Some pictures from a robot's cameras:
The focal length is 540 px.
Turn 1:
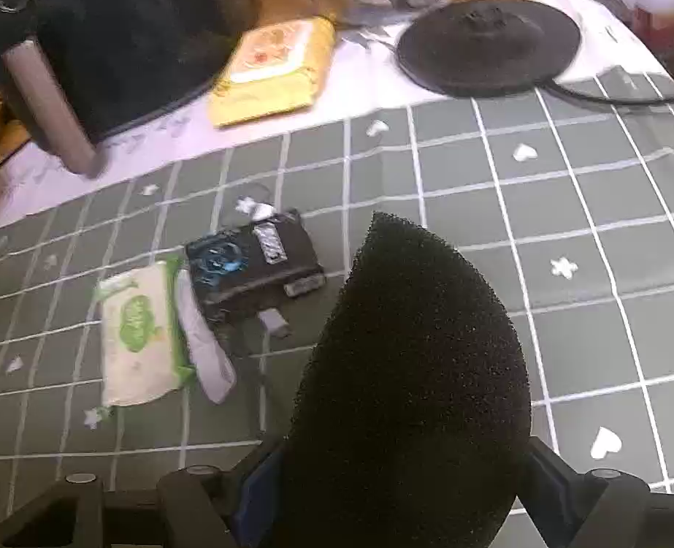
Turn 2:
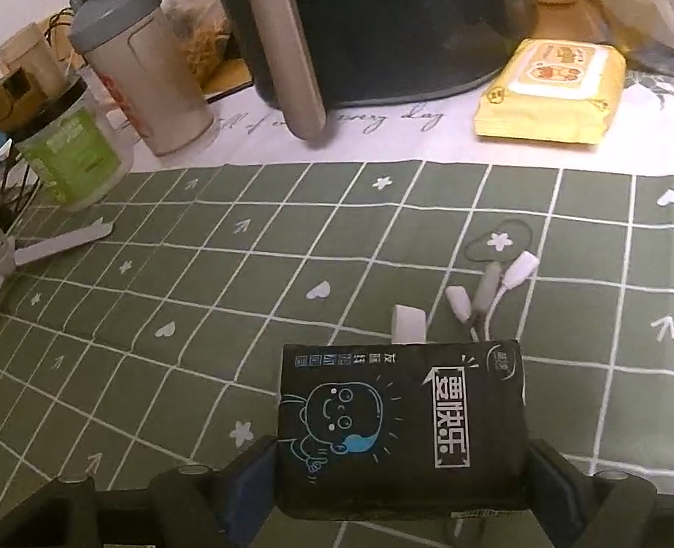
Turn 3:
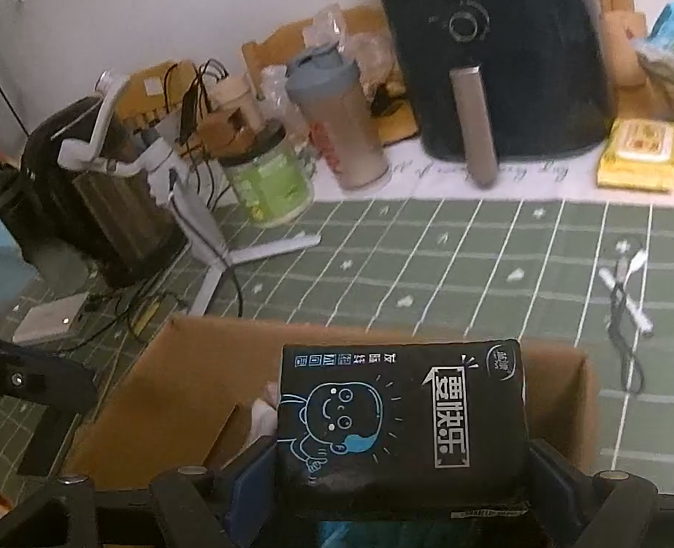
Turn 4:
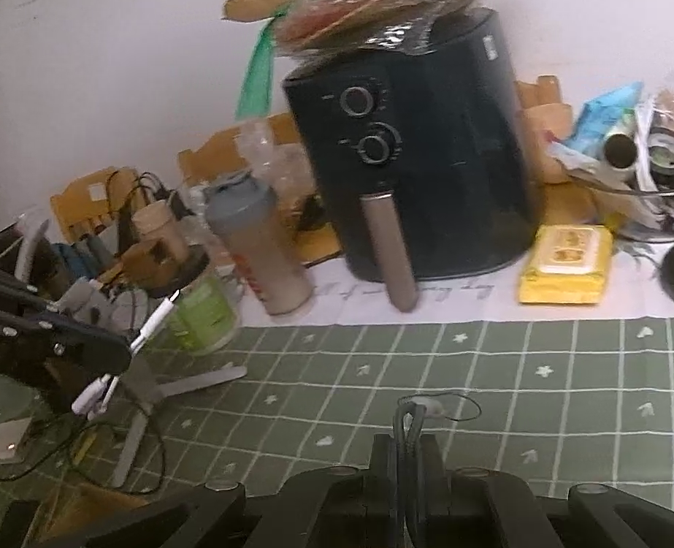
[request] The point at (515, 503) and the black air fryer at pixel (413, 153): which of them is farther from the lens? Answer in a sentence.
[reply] In terms of distance to the camera, between the point at (515, 503) and the black air fryer at pixel (413, 153) the larger belongs to the black air fryer at pixel (413, 153).
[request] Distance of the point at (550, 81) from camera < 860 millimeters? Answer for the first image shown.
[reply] yes
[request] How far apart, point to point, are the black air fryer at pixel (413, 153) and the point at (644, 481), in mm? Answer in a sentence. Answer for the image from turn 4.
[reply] The distance separating the black air fryer at pixel (413, 153) and the point at (644, 481) is roughly 385 millimeters.
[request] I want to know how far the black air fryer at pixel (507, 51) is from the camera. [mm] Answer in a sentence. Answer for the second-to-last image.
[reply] In camera coordinates, the black air fryer at pixel (507, 51) has a depth of 540 millimeters.
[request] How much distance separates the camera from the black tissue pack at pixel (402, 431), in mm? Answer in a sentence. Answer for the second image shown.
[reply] From the lens, the black tissue pack at pixel (402, 431) is about 131 millimeters away.
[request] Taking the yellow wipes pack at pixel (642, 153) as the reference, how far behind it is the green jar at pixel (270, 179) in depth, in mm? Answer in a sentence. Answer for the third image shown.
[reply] Along the optical axis, the green jar at pixel (270, 179) is offset behind the yellow wipes pack at pixel (642, 153) by 184 millimeters.
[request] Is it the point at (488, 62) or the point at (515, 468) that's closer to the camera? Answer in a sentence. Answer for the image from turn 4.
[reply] Measured from the camera, the closer of the point at (488, 62) and the point at (515, 468) is the point at (515, 468).
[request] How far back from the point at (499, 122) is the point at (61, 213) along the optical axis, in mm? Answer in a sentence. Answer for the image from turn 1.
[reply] From the camera, the point at (61, 213) is more distant than the point at (499, 122) by 103 millimeters.
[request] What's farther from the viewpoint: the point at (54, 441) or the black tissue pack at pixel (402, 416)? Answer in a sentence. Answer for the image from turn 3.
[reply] Between the black tissue pack at pixel (402, 416) and the point at (54, 441), the one that lies farther from the camera is the point at (54, 441).
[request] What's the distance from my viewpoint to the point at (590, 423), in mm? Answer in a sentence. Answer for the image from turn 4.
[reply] The point at (590, 423) sits 410 millimeters from the camera.
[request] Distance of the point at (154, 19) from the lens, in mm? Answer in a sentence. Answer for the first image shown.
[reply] Judging by eye, the point at (154, 19) is 424 millimeters from the camera.
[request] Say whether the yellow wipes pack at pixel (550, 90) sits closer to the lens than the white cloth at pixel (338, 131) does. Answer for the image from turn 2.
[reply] yes
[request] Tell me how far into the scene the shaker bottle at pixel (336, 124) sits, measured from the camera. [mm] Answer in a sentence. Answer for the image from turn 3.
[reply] The shaker bottle at pixel (336, 124) sits 648 millimeters from the camera.
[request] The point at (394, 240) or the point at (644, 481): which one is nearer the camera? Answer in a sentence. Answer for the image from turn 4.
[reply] Of the point at (394, 240) and the point at (644, 481), nearest the camera position is the point at (644, 481).
